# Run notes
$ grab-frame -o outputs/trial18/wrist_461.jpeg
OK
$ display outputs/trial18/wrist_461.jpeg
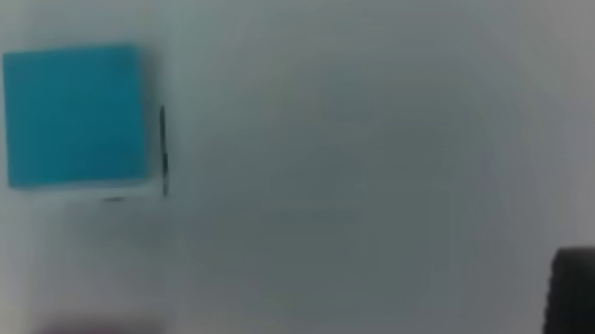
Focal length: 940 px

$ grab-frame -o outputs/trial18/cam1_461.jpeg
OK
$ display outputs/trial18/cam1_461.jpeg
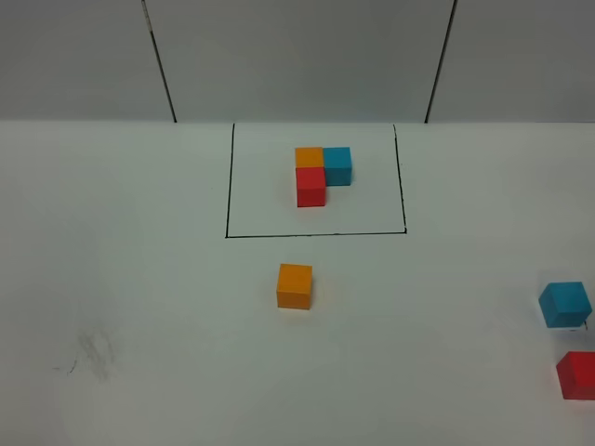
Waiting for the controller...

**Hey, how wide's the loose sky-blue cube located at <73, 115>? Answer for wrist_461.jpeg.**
About 1.6 in.

